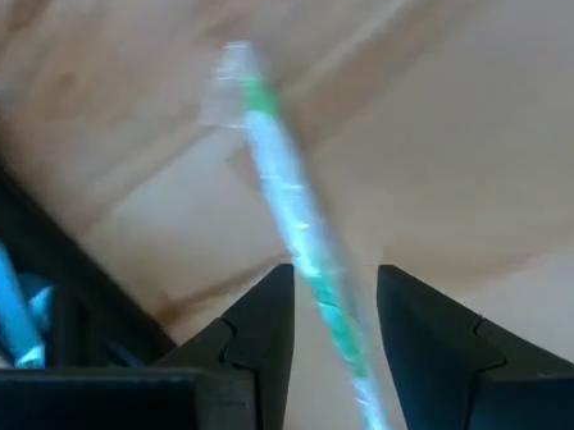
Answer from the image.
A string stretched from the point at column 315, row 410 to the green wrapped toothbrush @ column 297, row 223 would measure 100 mm.
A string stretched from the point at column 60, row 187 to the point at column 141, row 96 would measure 58 mm.
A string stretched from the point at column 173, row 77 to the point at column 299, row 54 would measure 44 mm.
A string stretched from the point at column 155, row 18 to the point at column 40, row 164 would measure 80 mm.
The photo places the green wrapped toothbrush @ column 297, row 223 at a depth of 154 mm.
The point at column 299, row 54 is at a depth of 127 mm.
